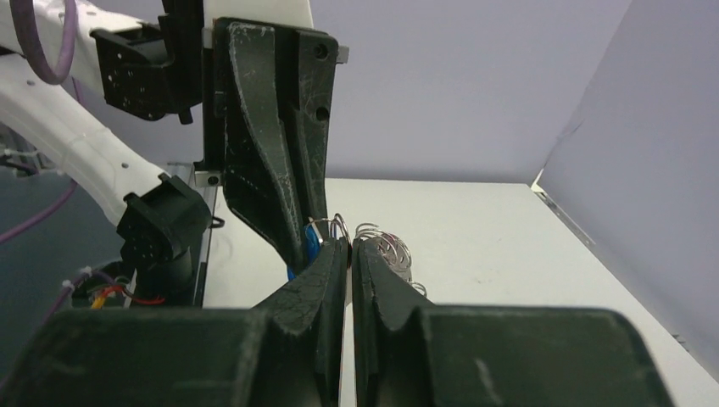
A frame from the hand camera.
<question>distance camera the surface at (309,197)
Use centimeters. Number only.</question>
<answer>17.5</answer>
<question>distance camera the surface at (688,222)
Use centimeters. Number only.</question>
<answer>60.0</answer>
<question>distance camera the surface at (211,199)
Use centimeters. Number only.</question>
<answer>62.6</answer>
